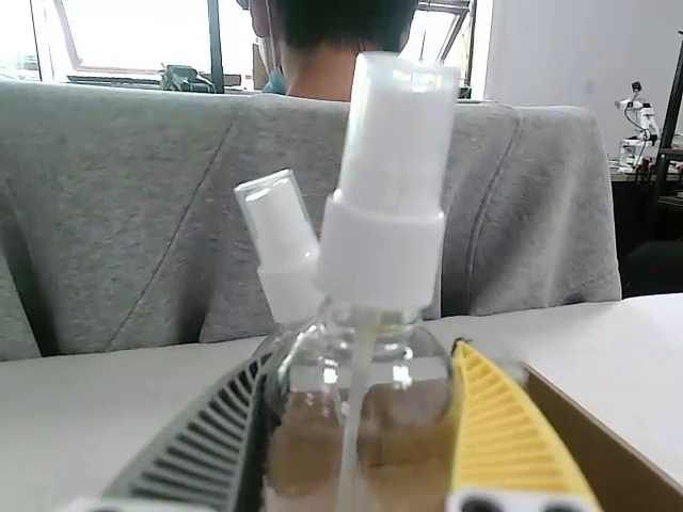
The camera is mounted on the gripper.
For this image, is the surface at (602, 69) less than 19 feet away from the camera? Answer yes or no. yes
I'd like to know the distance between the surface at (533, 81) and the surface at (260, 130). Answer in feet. ~9.7 feet
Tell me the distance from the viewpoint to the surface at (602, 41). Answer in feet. ~9.3 feet
